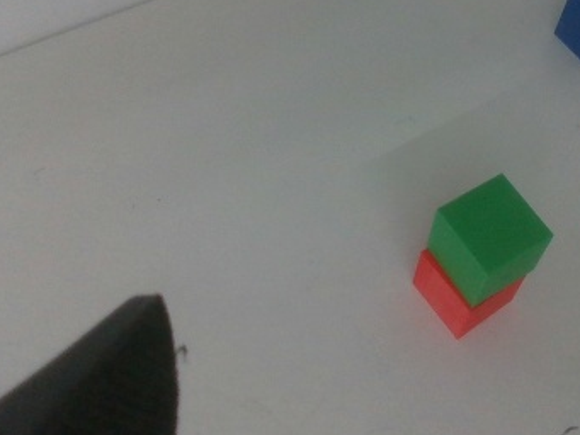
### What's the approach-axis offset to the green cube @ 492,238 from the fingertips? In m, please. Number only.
0.283

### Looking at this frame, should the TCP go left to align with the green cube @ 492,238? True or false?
False

